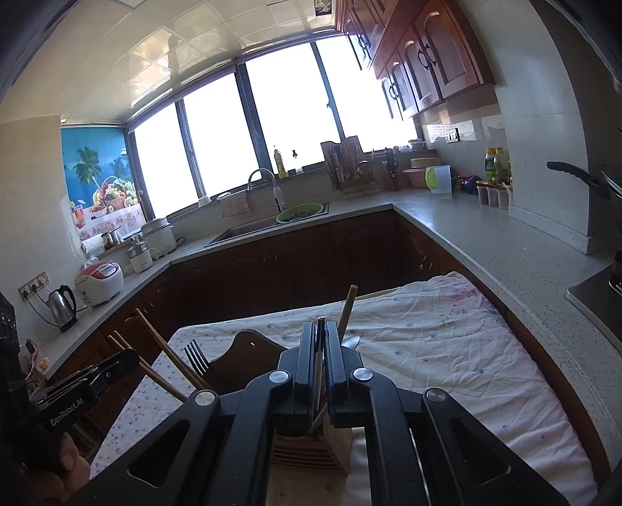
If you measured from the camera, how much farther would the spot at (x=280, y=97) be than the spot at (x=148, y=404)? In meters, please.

1.24 meters

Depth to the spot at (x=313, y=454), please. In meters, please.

0.17 meters

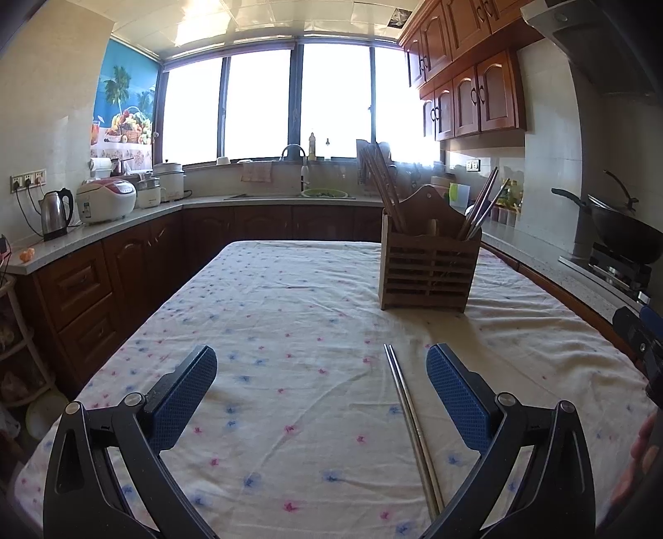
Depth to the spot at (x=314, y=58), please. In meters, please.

1.66 meters

